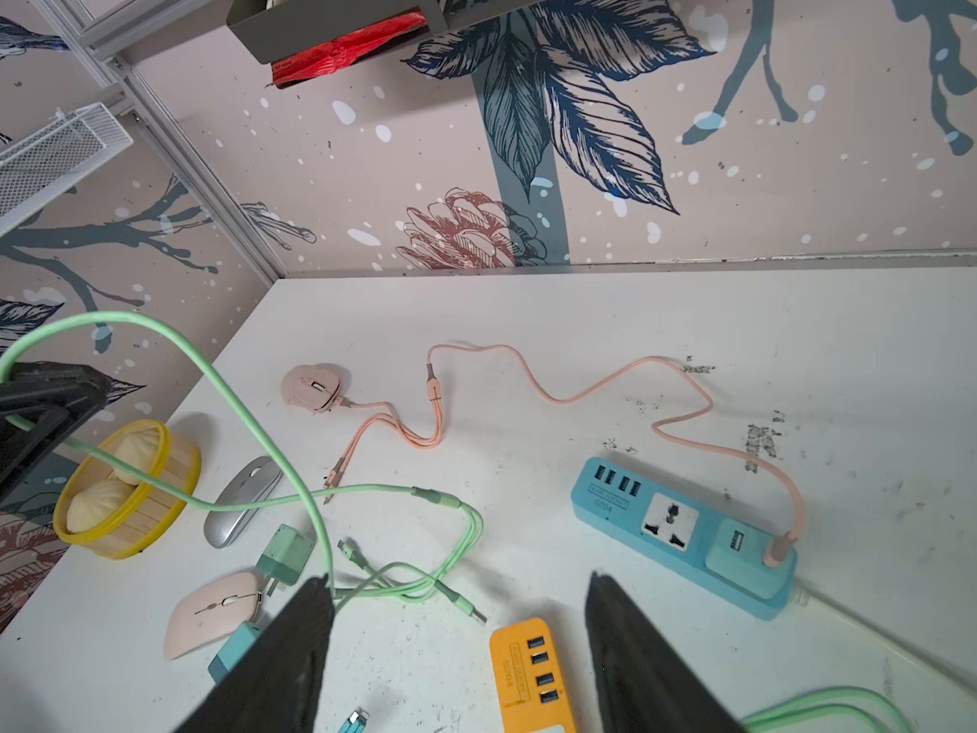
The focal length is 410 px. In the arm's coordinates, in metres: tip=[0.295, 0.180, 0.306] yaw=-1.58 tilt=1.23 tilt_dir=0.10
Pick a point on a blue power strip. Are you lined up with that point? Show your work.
Blue power strip: pixel (669, 527)
Spot straight below the gripper: (582, 719)
Error right in the image ≈ 0.092 m
Error up in the image ≈ 0.108 m
Image right, in the arm's axes = (cos(yaw), sin(yaw)) = (cos(-1.58), sin(-1.58)) = (-0.009, -1.000)
Image up, in the arm's axes = (-sin(yaw), cos(yaw)) = (1.000, -0.009)
Move = error right · image right + error up · image up = 0.092 · (-0.009, -1.000) + 0.108 · (1.000, -0.009) = (0.107, -0.093) m
Target = tip + move = (0.295, 0.180) + (0.107, -0.093) = (0.402, 0.087) m
Length of the move = √(0.107² + (-0.093)²) = 0.142 m
Lined up (within 0.02 m)? 0.142 ≥ 0.02, so no
